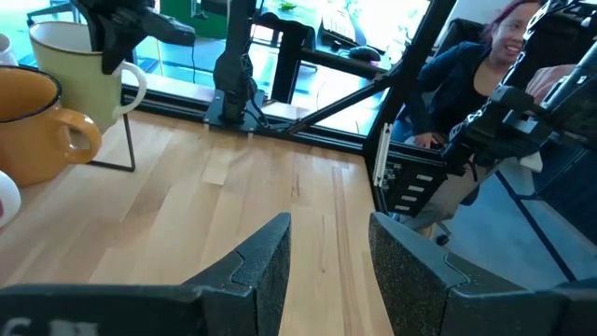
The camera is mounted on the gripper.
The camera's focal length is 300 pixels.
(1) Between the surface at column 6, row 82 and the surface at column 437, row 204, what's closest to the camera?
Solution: surface at column 6, row 82
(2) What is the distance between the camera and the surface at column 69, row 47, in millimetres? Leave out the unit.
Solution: 393
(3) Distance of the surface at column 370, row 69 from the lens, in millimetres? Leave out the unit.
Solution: 1144
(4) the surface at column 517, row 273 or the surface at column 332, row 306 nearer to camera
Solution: surface at column 332, row 306
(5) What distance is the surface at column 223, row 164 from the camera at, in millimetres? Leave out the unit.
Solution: 662
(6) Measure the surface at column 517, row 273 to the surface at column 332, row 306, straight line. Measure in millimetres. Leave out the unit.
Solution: 1869
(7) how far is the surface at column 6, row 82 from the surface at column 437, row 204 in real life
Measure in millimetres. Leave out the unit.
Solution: 1369
